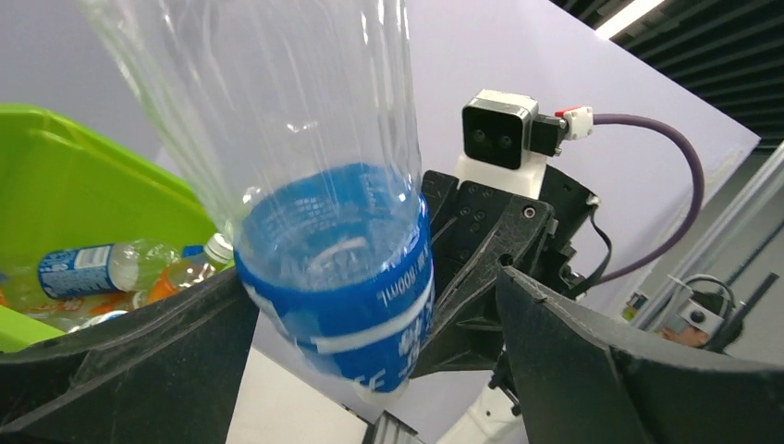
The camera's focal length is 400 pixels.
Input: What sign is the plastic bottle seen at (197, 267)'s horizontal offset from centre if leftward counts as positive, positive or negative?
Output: positive
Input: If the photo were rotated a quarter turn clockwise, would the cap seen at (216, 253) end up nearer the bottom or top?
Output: top
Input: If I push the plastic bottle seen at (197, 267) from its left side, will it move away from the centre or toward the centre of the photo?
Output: toward the centre
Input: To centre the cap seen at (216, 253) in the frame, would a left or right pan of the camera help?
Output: left
